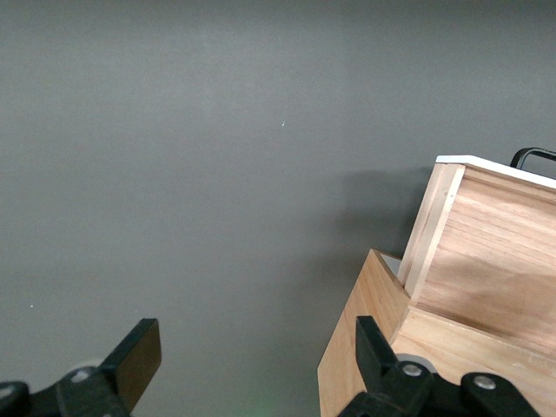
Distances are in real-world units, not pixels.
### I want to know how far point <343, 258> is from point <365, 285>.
Straight line: 0.062 meters.

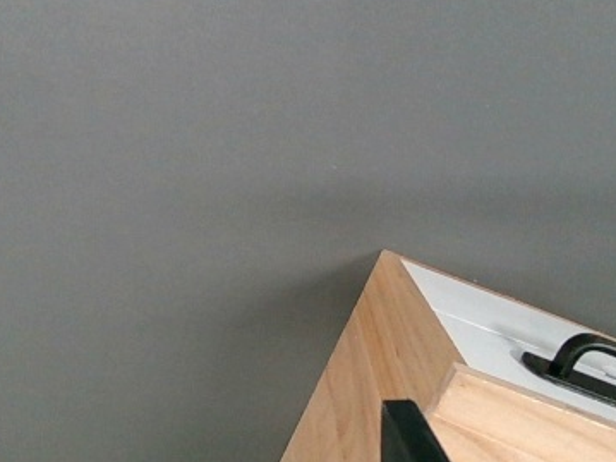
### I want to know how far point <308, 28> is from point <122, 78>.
Straight line: 0.155 meters.

